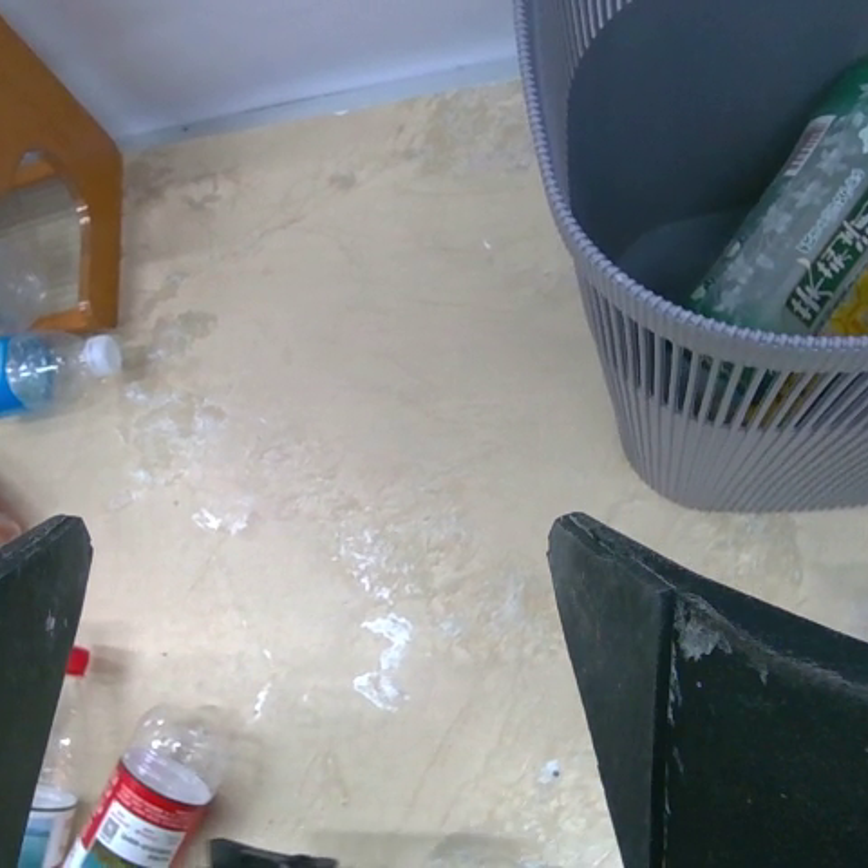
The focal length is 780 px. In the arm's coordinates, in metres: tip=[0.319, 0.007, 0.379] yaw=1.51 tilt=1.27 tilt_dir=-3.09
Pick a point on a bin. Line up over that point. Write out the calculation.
Bin: at (771, 420)
Spot straight below the gripper: (536, 664)
Offset right in the picture ≈ 0.109 m
Offset up in the picture ≈ 0.062 m
Picture right, in the arm's axes = (cos(yaw), sin(yaw)) = (cos(1.51), sin(1.51)) = (0.061, 0.998)
Picture up, in the arm's axes = (-sin(yaw), cos(yaw)) = (-0.998, 0.061)
Move = offset right × picture right + offset up × picture up = 0.109 × (0.061, 0.998) + 0.062 × (-0.998, 0.061) = (-0.055, 0.113) m
New position = tip + move = (0.319, 0.007) + (-0.055, 0.113) = (0.264, 0.120) m
Distance to move = √((-0.055)² + 0.113²) = 0.126 m
Lined up already (within 0.02 m)? 0.126 ≥ 0.02, so no
